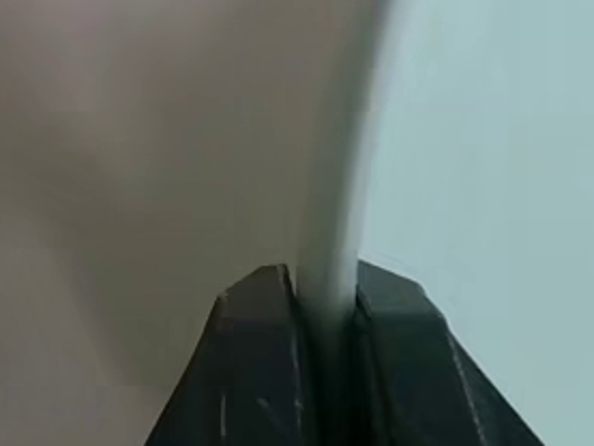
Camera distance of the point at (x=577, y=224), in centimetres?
About 13.2 cm from the camera.
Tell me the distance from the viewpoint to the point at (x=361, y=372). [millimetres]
Depth: 75 mm.
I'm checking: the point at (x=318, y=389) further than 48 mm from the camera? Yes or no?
Yes.
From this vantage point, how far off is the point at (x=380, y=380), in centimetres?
Its depth is about 7.2 cm.
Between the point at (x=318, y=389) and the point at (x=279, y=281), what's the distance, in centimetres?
Roughly 1.1 cm.
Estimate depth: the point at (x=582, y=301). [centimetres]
Somewhere near 13.5 cm.
